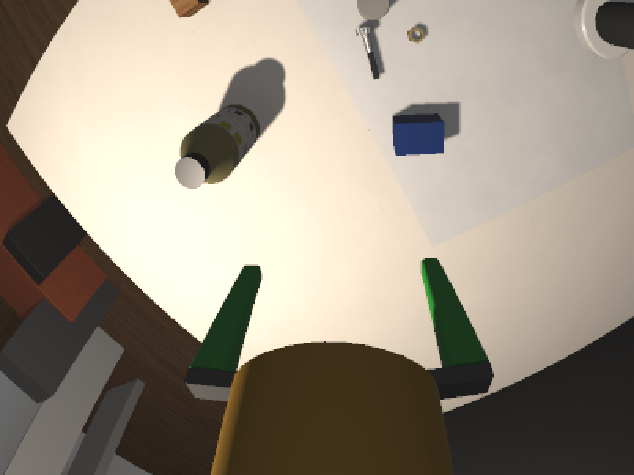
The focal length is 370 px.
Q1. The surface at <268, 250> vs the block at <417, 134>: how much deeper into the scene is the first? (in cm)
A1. 15.0 cm

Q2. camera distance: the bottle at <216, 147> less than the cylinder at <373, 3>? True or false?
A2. False

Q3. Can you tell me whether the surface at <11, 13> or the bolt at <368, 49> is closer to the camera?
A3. The bolt at <368, 49>

